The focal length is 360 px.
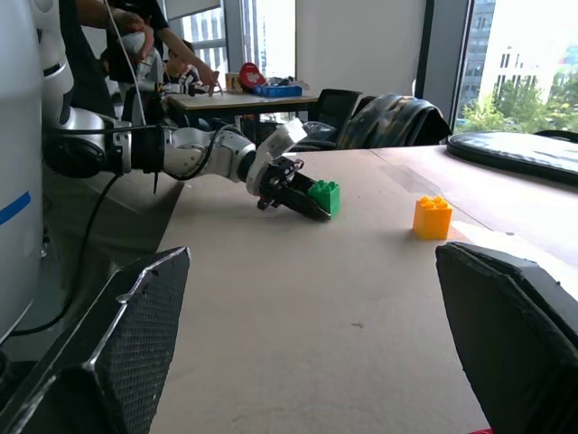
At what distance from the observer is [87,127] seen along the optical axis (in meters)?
0.430

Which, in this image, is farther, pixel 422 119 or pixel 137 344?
pixel 422 119

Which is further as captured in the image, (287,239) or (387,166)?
(387,166)

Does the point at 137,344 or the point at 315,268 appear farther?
the point at 315,268

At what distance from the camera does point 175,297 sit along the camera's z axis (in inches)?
3.54

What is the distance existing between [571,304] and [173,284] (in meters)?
0.083

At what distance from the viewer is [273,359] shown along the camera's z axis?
248 mm

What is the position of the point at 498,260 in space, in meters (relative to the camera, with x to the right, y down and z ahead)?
(0.047, 0.010, 0.078)

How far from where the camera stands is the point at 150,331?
74mm

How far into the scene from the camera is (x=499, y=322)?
0.071 meters

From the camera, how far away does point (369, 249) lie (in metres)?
0.383

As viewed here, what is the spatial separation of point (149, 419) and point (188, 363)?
0.189m

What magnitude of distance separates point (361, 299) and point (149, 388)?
0.827 ft

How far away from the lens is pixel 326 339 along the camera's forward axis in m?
0.263

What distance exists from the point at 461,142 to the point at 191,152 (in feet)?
1.806

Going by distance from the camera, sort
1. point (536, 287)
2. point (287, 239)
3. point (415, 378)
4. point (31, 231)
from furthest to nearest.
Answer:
point (287, 239), point (31, 231), point (415, 378), point (536, 287)

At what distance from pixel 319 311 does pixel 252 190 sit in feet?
0.723

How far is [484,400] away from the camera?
0.077 m

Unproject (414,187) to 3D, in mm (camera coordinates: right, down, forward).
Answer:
(207, -46, 554)

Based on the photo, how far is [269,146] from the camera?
463mm

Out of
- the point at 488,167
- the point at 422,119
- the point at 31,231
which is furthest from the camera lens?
the point at 422,119

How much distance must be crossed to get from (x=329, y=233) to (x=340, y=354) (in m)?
0.187

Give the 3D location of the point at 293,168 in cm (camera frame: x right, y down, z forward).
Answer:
(1.5, -6.3, 46.9)
